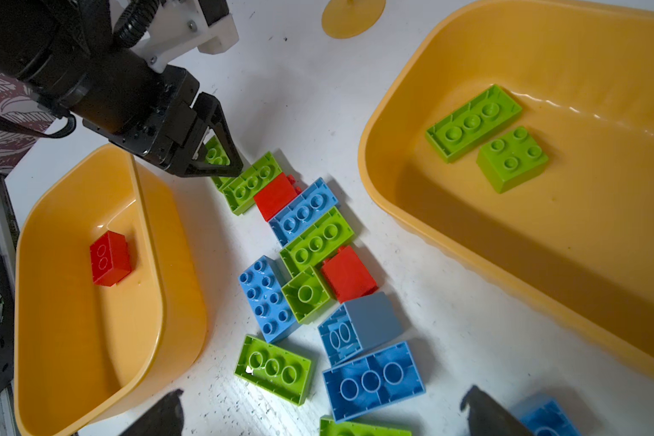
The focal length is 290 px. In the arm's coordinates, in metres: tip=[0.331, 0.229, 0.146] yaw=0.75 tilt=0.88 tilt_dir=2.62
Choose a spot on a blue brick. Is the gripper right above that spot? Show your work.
Blue brick: at (377, 380)
Going straight down, the gripper lands at: (380, 381)
Error right in the picture ≈ -0.003 m
Error up in the picture ≈ 0.000 m
Picture right, in the arm's axes = (cos(yaw), sin(yaw)) = (cos(0.75), sin(0.75)) = (0.732, 0.682)
Picture up, in the arm's axes = (-sin(yaw), cos(yaw)) = (-0.682, 0.732)
Move = error right × picture right + error up × picture up = -0.003 × (0.732, 0.682) + 0.000 × (-0.682, 0.732) = (-0.002, -0.002) m
Target = tip + move = (0.331, 0.229) + (-0.002, -0.002) = (0.329, 0.227) m
Distance to move = √((-0.002)² + (-0.002)²) = 0.003 m
Lined up (within 0.02 m)? 0.003 < 0.02, so yes
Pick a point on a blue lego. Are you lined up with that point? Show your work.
Blue lego: at (315, 200)
Going straight down, the gripper lands at: (380, 381)
Error right in the picture ≈ -0.051 m
Error up in the picture ≈ 0.140 m
Picture right, in the arm's axes = (cos(yaw), sin(yaw)) = (cos(0.75), sin(0.75)) = (0.732, 0.682)
Picture up, in the arm's axes = (-sin(yaw), cos(yaw)) = (-0.682, 0.732)
Move = error right × picture right + error up × picture up = -0.051 × (0.732, 0.682) + 0.140 × (-0.682, 0.732) = (-0.133, 0.068) m
Target = tip + move = (0.331, 0.229) + (-0.133, 0.068) = (0.198, 0.297) m
Distance to move = √((-0.133)² + 0.068²) = 0.149 m
Lined up (within 0.02 m)? 0.149 ≥ 0.02, so no
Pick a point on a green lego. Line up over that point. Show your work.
Green lego: at (491, 110)
Going straight down, the gripper lands at: (380, 381)
Error right in the picture ≈ 0.101 m
Error up in the picture ≈ 0.185 m
Picture right, in the arm's axes = (cos(yaw), sin(yaw)) = (cos(0.75), sin(0.75)) = (0.732, 0.682)
Picture up, in the arm's axes = (-sin(yaw), cos(yaw)) = (-0.682, 0.732)
Move = error right × picture right + error up × picture up = 0.101 × (0.732, 0.682) + 0.185 × (-0.682, 0.732) = (-0.052, 0.204) m
Target = tip + move = (0.331, 0.229) + (-0.052, 0.204) = (0.279, 0.433) m
Distance to move = √((-0.052)² + 0.204²) = 0.211 m
Lined up before the move (within 0.02 m)? 0.211 ≥ 0.02, so no
